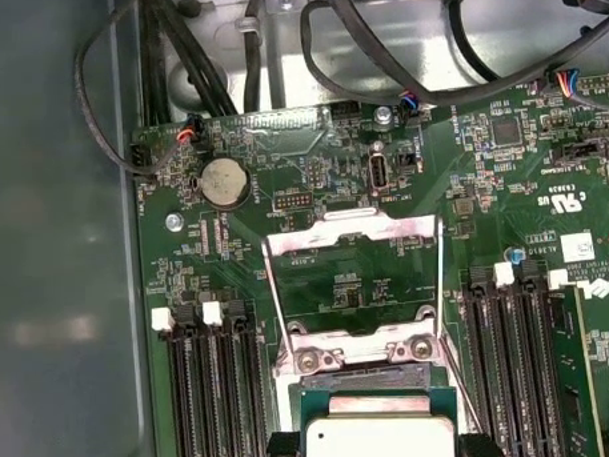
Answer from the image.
Of the two, the thin grey metal cpu cover seen at column 355, row 227 and the spot at column 20, row 441, the farther is the thin grey metal cpu cover seen at column 355, row 227.
The spot at column 203, row 335 appears at a camera distance of 0.216 m.
Checking the spot at column 83, row 152 against the spot at column 196, row 203, the farther from the camera turns out to be the spot at column 196, row 203.
The camera sees the spot at column 444, row 156 at a depth of 0.223 m.
Out of the spot at column 571, row 452 and the spot at column 164, row 133, the one further from the camera is the spot at column 164, row 133.
The real-world distance between the thin grey metal cpu cover seen at column 355, row 227 and the spot at column 444, row 156 is approximately 0.072 m.
